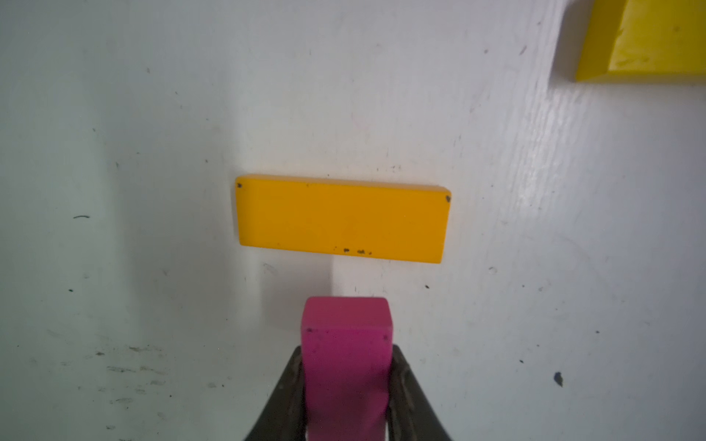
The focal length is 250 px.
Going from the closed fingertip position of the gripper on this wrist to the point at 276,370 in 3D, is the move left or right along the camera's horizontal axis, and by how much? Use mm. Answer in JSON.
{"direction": "left", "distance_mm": 44}

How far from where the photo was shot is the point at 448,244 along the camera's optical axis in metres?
0.117

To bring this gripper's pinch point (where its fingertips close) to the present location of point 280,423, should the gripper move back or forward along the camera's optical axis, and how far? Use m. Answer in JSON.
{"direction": "back", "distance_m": 0.034}

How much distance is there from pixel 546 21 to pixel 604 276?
10.6cm

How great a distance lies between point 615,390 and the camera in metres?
0.129

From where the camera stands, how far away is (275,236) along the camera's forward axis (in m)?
0.110

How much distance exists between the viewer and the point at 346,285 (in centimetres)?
13.0

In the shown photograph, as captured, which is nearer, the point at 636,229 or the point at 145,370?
the point at 636,229

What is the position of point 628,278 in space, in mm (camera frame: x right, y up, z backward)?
(128, -26, -113)

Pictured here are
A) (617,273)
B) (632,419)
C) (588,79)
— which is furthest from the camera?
(632,419)

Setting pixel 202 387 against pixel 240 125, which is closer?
pixel 240 125

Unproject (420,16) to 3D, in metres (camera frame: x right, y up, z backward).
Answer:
(0.027, 0.072, -0.094)

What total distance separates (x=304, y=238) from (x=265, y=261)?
36 mm

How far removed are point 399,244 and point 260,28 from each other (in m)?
0.102

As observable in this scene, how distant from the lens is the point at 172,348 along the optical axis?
0.155 m

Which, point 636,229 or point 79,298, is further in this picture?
point 79,298

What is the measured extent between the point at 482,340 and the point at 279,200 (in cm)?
12.2

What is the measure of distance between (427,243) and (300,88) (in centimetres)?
8.2

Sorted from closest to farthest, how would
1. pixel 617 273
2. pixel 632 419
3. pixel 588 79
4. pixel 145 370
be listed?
pixel 588 79 → pixel 617 273 → pixel 632 419 → pixel 145 370

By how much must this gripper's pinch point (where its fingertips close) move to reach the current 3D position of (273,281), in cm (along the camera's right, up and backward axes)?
(-4.1, 1.8, -3.9)

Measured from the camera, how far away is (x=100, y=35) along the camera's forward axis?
110mm

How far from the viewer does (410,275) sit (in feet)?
0.406

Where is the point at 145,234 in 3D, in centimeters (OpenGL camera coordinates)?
(-11.1, -0.9, -13.5)

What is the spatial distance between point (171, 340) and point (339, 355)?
0.447 ft

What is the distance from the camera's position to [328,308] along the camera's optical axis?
0.080 metres

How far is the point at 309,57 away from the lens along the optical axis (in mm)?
102

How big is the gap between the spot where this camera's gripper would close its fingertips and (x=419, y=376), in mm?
69
